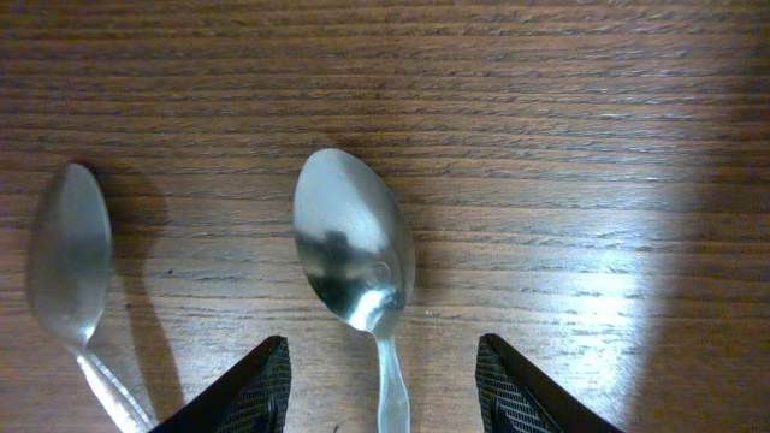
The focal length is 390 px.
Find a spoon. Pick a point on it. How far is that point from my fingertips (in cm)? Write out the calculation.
Where the fingertips would meet: pixel (382, 355), depth ≈ 9.5 cm
Spoon: pixel (351, 230), depth ≈ 9.0 cm
Ahead = object depth - fingertip depth = 9.0 - 9.5 = -0.5 cm
Right of the fingertips ≈ -0.7 cm
Down from the fingertips ≈ -3.1 cm
Distance = sqrt(ahead^2 + right^2 + down^2) = sqrt((-0.5)^2 + (-0.7)^2 + (-3.1)^2) = 3.2 cm
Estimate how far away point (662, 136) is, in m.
0.088
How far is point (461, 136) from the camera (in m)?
0.090
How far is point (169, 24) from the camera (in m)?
0.082
